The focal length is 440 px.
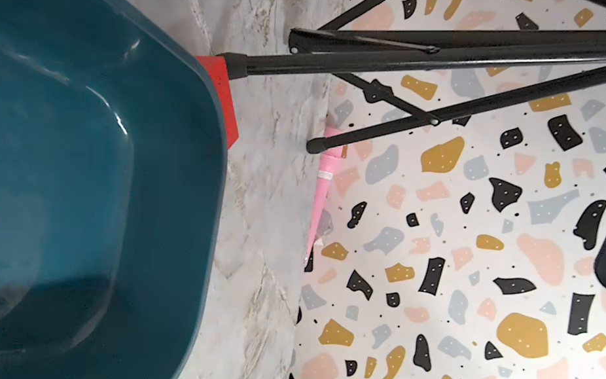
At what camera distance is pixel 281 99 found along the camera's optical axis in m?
0.460

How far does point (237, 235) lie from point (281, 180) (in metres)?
0.105

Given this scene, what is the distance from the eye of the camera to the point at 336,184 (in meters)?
0.666

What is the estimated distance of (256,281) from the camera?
0.459 meters

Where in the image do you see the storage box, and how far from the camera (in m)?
(177, 211), 0.241 m

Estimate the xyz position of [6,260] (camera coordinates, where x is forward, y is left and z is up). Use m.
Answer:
(0.188, 0.136, -0.031)

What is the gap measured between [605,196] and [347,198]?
0.314 m

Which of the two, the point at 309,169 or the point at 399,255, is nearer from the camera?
the point at 309,169

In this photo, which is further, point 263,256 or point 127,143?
point 263,256

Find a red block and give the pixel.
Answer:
(224, 93)

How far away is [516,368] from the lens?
0.591 meters

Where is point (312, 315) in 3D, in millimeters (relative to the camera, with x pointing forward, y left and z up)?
(670, -12, -186)

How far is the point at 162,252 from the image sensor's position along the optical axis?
242 mm

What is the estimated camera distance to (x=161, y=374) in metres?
0.218

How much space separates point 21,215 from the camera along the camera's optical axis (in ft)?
0.635

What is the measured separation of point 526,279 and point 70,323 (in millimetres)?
555

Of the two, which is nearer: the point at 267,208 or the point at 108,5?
the point at 108,5

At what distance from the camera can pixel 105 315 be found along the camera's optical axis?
0.241 meters
